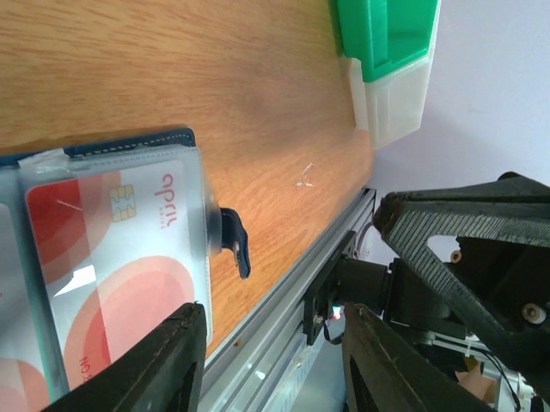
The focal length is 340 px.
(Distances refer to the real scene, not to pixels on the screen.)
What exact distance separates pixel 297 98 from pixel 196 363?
0.686ft

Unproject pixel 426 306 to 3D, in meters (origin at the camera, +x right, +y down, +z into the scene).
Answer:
(0.162, 0.108, 0.350)

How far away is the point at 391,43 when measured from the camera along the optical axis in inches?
13.20

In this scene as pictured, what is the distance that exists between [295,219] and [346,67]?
18.6 centimetres

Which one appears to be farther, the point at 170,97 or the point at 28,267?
the point at 170,97

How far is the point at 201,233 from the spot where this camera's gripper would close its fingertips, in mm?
58

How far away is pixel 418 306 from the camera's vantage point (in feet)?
1.161

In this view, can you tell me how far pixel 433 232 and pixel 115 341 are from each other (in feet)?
0.376

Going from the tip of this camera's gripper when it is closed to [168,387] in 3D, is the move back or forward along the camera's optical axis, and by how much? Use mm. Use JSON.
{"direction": "back", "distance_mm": 23}

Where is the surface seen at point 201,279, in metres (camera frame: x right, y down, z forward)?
(-0.030, 0.033, 0.145)

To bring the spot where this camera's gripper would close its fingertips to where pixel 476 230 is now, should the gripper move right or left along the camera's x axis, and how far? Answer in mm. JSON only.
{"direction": "right", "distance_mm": 68}

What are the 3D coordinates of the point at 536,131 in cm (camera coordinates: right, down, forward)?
(43.2, -11.7, 54.4)

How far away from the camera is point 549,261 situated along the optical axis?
0.396 ft

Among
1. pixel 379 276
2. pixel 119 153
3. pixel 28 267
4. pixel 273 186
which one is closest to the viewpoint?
pixel 28 267

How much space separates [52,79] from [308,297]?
0.302 m

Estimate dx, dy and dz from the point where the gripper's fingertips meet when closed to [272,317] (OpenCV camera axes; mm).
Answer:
(0, 64, 194)

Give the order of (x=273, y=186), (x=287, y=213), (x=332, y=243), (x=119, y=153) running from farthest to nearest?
(x=332, y=243) → (x=287, y=213) → (x=273, y=186) → (x=119, y=153)

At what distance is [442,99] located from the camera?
58.6cm

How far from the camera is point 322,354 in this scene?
451mm

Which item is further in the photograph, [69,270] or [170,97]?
[170,97]

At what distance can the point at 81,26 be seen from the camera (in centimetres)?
9.9

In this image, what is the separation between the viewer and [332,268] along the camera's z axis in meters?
0.398

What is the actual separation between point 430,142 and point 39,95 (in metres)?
0.637

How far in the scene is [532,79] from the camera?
1.729ft

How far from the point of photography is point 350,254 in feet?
1.580

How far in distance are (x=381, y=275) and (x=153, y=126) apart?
0.341 metres

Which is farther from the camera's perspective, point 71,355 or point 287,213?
point 287,213
